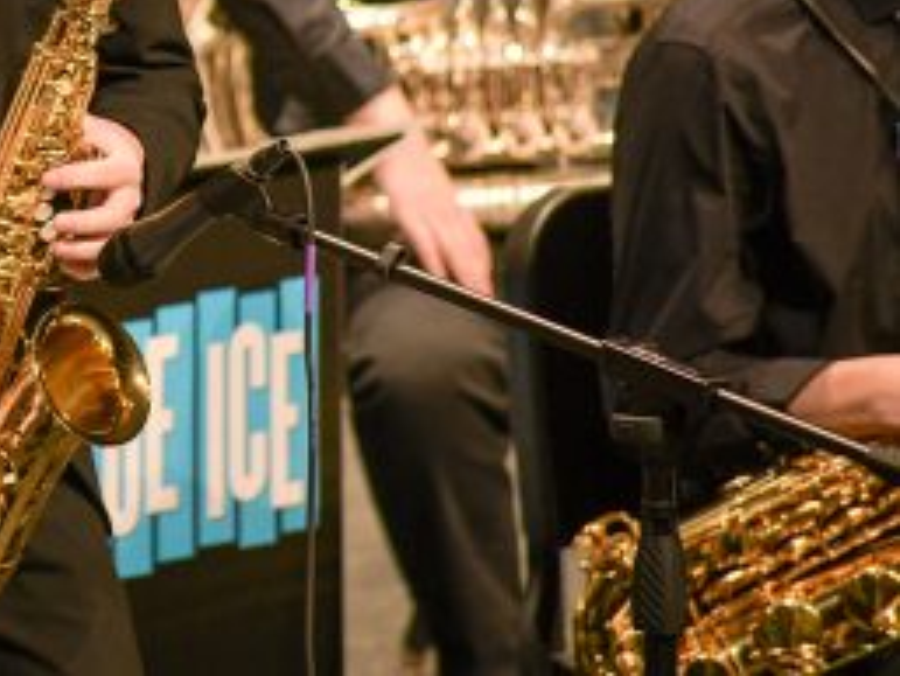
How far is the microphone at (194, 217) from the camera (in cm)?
660.5
